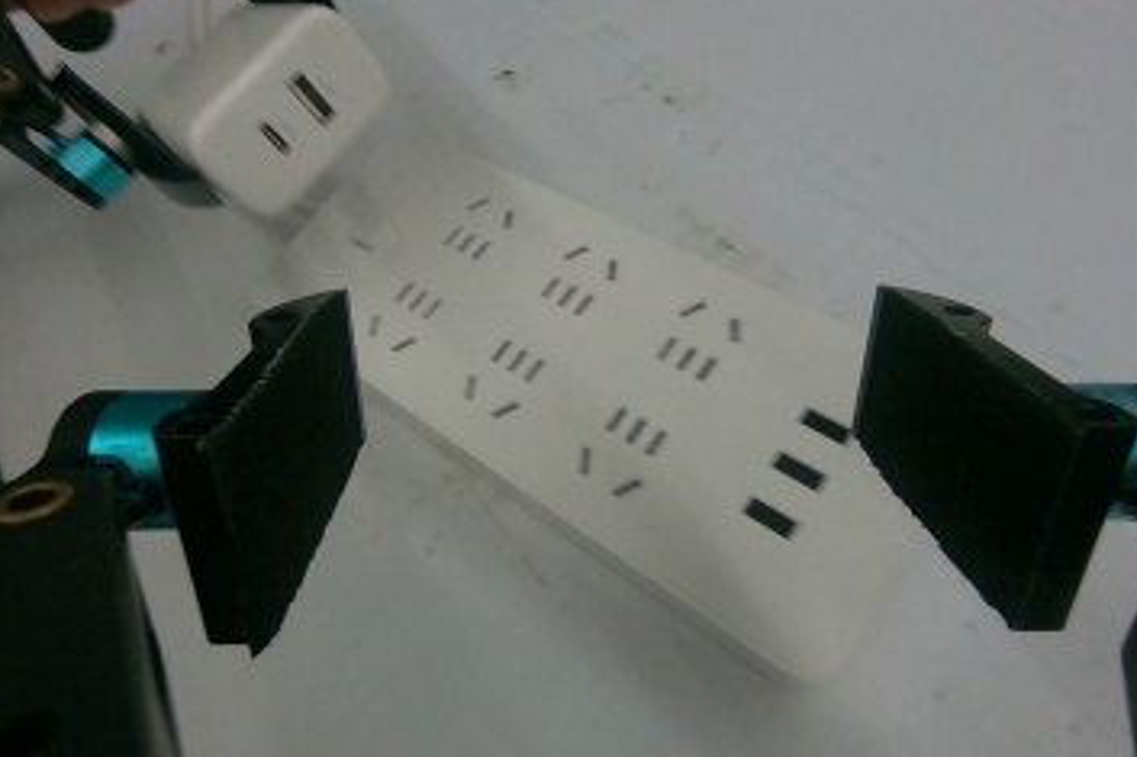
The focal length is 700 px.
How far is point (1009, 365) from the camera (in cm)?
8.2
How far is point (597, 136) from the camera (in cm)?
27.8
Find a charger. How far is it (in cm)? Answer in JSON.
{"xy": [265, 107], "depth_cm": 18.5}
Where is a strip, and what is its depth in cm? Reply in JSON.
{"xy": [597, 384], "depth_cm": 19.6}
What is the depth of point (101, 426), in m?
0.080
